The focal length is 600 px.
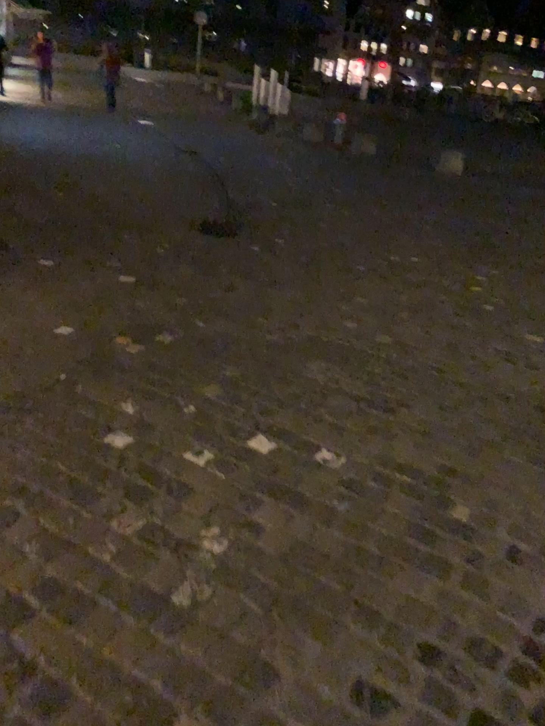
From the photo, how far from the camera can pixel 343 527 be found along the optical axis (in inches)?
76.1

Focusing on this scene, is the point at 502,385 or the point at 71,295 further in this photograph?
the point at 71,295

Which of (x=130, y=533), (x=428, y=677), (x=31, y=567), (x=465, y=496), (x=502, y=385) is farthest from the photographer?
(x=502, y=385)

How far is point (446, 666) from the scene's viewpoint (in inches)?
58.2

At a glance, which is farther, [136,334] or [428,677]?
[136,334]

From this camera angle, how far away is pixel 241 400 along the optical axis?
264 centimetres

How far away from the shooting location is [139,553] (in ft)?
5.64

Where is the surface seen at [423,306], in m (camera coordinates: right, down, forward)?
(1.06, -0.34, 4.23)

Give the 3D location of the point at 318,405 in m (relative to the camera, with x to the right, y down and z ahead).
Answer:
(0.21, 0.23, 2.68)

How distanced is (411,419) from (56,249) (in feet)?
10.4

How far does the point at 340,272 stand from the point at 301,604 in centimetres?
355

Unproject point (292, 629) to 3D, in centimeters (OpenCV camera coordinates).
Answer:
(5, 70, 153)

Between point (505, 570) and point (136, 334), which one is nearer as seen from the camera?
point (505, 570)

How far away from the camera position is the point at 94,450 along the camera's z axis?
2.15 metres

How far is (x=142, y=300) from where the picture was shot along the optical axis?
375 cm

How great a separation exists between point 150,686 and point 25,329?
2272 mm

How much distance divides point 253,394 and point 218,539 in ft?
3.19

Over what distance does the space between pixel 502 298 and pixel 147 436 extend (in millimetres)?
3334

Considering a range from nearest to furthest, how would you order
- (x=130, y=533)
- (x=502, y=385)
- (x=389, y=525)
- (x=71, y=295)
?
1. (x=130, y=533)
2. (x=389, y=525)
3. (x=502, y=385)
4. (x=71, y=295)

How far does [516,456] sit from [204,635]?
1.57 metres

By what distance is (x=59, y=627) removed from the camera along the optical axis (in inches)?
57.2

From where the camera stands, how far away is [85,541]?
5.67 feet

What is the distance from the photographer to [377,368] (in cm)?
314
